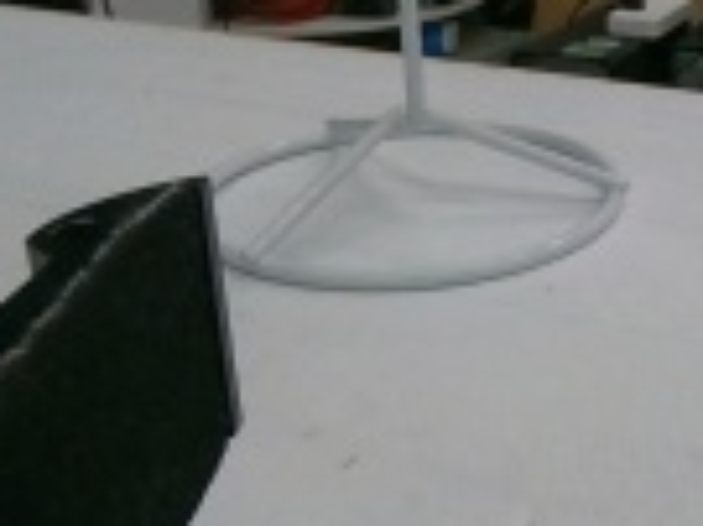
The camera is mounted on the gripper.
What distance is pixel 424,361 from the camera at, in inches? 10.8in.
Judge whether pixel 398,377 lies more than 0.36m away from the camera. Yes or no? No.
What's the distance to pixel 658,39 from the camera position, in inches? 65.7in.
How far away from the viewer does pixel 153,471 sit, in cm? 8.5cm.
